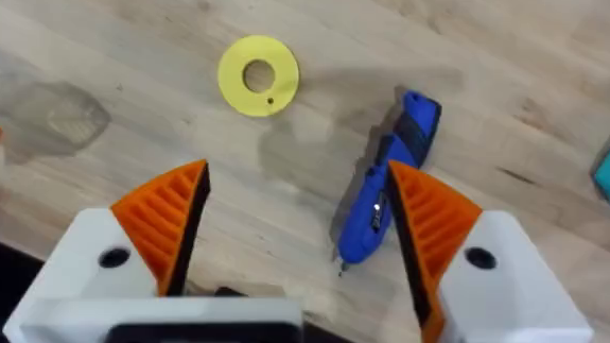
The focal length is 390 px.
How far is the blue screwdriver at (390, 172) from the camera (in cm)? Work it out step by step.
Physical size: about 22.6 cm
Opposite edges: (339, 273), (429, 98)
Apparent size = sqrt((429 - 339)^2 + (273 - 98)^2) = 197 px
Depth = focal length * physical size / apparent size = 390 * 22.6 / 197 = 44.7 cm
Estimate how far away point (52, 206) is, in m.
0.471
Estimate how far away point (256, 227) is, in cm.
47.2
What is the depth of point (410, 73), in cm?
43.7
